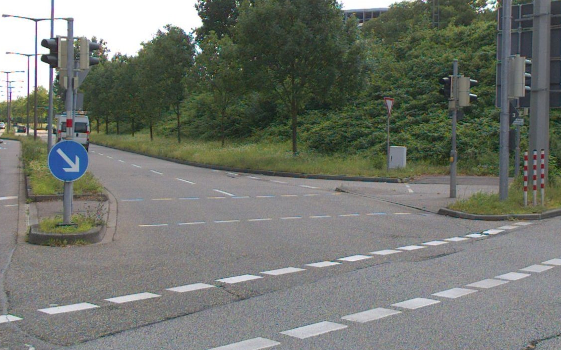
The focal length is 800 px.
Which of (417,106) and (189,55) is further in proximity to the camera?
(189,55)

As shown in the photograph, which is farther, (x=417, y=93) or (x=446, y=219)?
(x=417, y=93)

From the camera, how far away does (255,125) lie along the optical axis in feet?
188

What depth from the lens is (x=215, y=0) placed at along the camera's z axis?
7047cm

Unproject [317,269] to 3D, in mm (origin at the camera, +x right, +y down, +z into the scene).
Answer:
(433, 1041, 9357)

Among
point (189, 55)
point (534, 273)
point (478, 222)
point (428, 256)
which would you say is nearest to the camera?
point (534, 273)

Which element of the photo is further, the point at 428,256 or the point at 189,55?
the point at 189,55

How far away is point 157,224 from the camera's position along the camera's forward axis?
45.3 feet

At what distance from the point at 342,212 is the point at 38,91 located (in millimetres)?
55388

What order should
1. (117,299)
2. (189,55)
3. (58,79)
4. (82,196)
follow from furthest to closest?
(189,55), (58,79), (82,196), (117,299)

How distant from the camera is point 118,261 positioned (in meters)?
9.91

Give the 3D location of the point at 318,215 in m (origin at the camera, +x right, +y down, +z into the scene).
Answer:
(0.74, 0.75, 15.59)

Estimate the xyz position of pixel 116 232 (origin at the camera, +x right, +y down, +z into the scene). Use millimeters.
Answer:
(-2561, 864, 12677)

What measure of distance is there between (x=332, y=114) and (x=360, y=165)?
14704mm

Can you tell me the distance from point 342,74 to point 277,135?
11.2 metres

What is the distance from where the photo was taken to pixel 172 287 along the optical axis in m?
8.27

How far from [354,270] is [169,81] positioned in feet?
206

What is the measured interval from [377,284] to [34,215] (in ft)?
29.3

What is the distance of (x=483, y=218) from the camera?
1539cm

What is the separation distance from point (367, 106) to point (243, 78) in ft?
23.7

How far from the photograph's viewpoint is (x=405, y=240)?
39.3ft

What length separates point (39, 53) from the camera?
66.7m

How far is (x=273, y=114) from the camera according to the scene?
55781 millimetres
